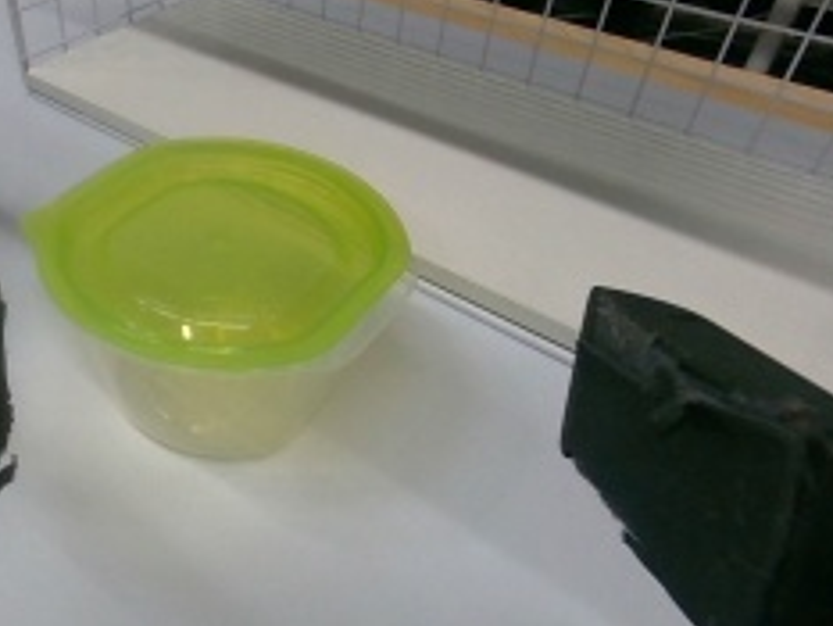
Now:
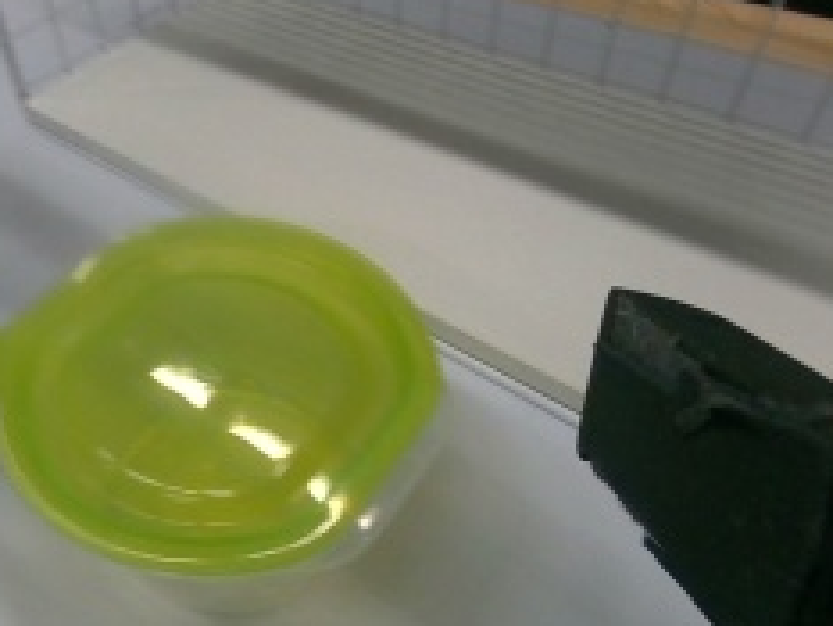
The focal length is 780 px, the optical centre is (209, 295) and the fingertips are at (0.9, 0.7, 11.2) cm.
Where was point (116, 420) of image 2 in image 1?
[137, 275]
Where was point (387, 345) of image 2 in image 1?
[367, 231]
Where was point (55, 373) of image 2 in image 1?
[88, 243]
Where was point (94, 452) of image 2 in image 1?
[124, 294]
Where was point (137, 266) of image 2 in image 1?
[157, 171]
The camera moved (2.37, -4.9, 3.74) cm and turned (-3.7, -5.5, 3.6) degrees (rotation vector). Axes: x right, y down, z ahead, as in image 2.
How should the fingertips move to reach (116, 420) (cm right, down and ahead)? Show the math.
Same point in image 1: (137, 275)
Lens distortion: small
Corrected for the turn = (137, 275) rotated by (3.7, 5.5, -3.6) degrees = (209, 227)
Shift in y = 227 - 420 = -193 px
Pixels from centre = 227 - 295 = -68 px
Depth = (focal length * move down - pixels from centre * move ahead) / shift = (780 * (-4.9) - (-68) * 3.74) / (-193) = (-3822 - (-254.32)) / (-193) = -3567.68 / (-193) = 18.5 cm
Right of the camera = (x - centre x) * depth / focal length = (116 - 209) * 18.5 / 780 = -2.2 cm
Down from the camera = (y - centre y) * depth / focal length = (420 - 295) * 18.5 / 780 = 3.0 cm
From the fingertips = (right, down, depth) - fingertips = (-2.2, 3.0, 18.5) - (0.9, 0.7, 11.2) = (-3.1, 2.3, 7.3) cm
Would closing now pinch that exact spot? no
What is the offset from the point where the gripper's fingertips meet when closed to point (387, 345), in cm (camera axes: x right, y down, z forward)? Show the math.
Same point in image 1: (367, 231)
Lens distortion: small
Corrected for the turn = (367, 231) rotated by (3.7, 5.5, -3.6) degrees = (442, 165)
Shift in y = 165 - 345 = -180 px
Pixels from centre = 165 - 295 = -130 px
Depth = (focal length * move down - pixels from centre * move ahead) / shift = (780 * (-4.9) - (-130) * 3.74) / (-180) = (-3822 - (-486.2)) / (-180) = -3335.8 / (-180) = 18.5 cm
Right of the camera = (x - centre x) * depth / focal length = (387 - 209) * 18.5 / 780 = 4.2 cm
Down from the camera = (y - centre y) * depth / focal length = (345 - 295) * 18.5 / 780 = 1.2 cm
From the fingertips = (right, down, depth) - fingertips = (4.2, 1.2, 18.5) - (0.9, 0.7, 11.2) = (3.3, 0.5, 7.3) cm
Would closing now pinch that exact spot? no
